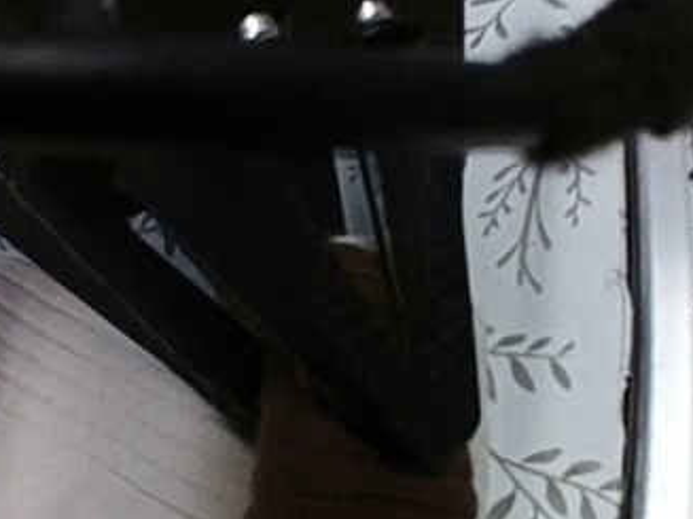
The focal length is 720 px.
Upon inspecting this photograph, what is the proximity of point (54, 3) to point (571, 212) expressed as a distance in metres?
0.105

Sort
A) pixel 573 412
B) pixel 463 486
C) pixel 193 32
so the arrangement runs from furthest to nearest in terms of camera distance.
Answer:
pixel 573 412 → pixel 463 486 → pixel 193 32

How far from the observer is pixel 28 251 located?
0.111 m

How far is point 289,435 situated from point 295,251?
31 mm

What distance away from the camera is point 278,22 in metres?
0.084

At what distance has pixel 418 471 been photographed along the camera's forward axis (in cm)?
9.9

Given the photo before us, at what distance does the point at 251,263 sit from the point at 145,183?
16 millimetres

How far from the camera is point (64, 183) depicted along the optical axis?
0.106 metres

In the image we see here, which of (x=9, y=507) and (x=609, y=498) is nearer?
(x=609, y=498)

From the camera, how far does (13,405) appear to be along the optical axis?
147 mm

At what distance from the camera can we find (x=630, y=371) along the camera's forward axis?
0.122 m

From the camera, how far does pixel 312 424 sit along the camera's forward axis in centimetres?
10.2

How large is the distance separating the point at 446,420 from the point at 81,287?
0.196ft

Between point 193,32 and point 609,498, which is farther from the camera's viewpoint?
point 609,498

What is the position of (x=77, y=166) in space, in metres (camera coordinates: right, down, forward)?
(-0.043, -0.015, 0.109)

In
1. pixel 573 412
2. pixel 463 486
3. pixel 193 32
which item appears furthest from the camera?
pixel 573 412

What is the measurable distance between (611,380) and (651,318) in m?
0.014

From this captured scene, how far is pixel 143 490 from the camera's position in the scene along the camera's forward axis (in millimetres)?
132

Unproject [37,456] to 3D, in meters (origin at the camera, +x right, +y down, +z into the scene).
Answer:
(-0.067, 0.041, 0.141)

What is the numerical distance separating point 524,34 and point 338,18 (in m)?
0.094

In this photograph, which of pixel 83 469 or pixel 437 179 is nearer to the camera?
pixel 437 179

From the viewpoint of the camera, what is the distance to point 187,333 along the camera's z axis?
4.36 inches

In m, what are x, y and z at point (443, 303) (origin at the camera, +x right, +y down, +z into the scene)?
(0.014, 0.006, 0.104)
